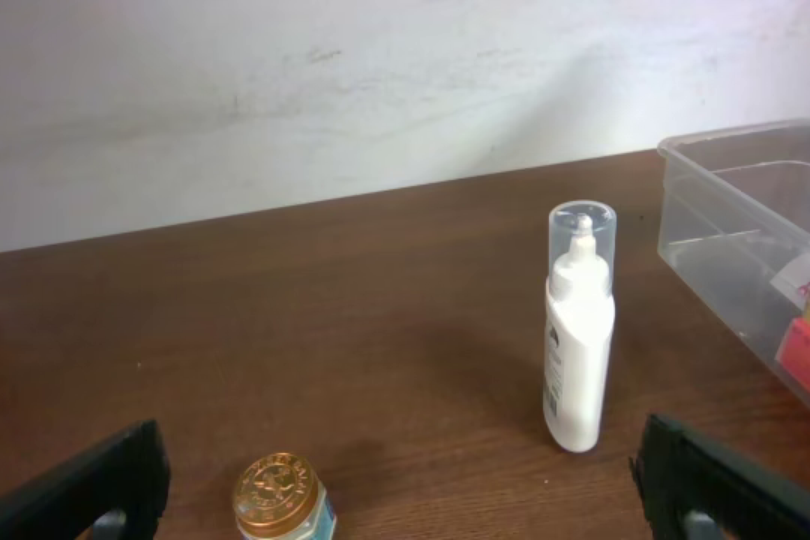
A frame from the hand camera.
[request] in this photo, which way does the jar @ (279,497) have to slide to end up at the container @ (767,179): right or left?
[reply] right
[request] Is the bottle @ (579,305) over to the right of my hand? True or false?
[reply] true
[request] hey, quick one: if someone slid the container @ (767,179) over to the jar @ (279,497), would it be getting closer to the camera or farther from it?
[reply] closer
